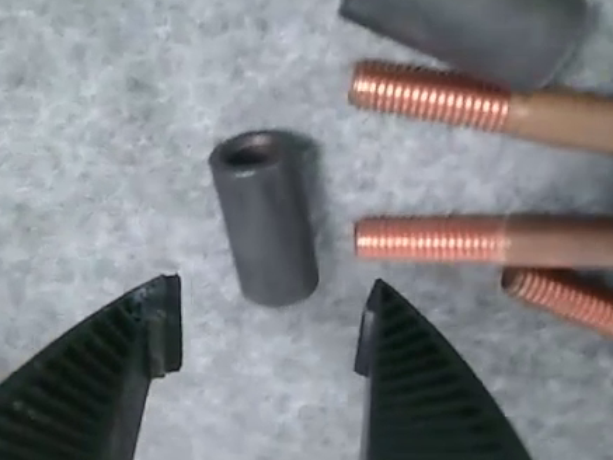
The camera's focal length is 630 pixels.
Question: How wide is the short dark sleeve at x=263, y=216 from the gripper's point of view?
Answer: Approx. 1.9 centimeters

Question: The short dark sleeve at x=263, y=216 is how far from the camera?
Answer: Approx. 13.3 centimeters

